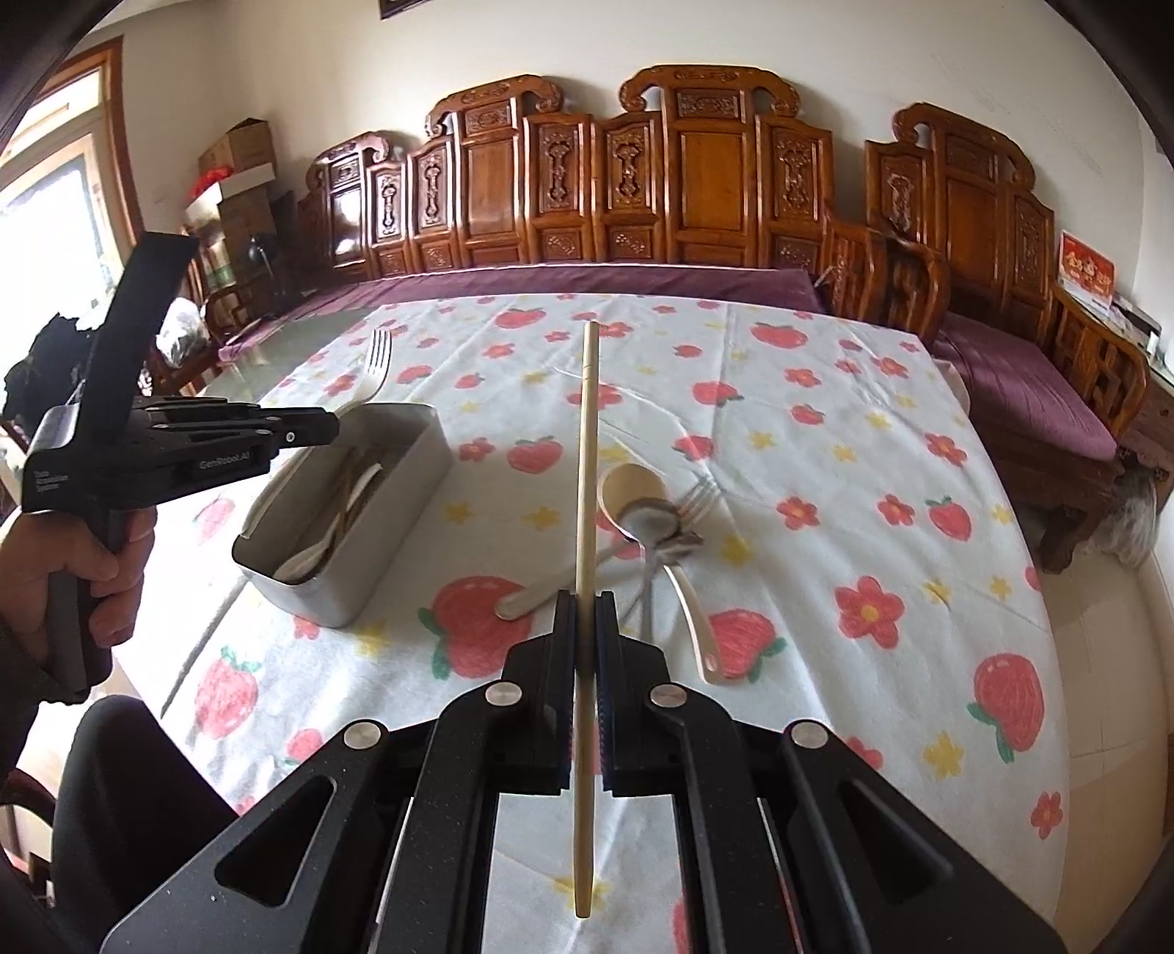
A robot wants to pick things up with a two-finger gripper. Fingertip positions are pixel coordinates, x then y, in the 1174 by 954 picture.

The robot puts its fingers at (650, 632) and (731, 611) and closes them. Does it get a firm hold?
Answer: Yes

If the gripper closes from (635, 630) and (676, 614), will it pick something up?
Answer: No

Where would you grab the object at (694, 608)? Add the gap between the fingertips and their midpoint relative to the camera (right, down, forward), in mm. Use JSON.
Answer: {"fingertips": [[666, 631], [716, 614]], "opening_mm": 33, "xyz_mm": [66, 78, 264]}

